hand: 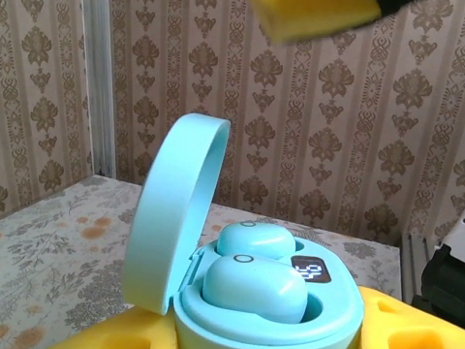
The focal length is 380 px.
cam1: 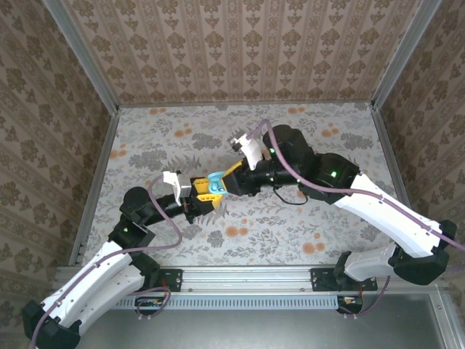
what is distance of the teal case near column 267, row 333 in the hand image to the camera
2.5 inches.

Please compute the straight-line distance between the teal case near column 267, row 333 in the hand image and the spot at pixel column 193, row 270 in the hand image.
1.0 inches.

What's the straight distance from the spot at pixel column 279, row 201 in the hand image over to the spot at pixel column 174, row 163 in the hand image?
31.2 inches.

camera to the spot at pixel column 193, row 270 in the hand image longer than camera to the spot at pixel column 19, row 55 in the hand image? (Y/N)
N.

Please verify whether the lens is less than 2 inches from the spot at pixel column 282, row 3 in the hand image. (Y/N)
N.

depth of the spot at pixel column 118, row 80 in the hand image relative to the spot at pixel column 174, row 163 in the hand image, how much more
33.1 inches.

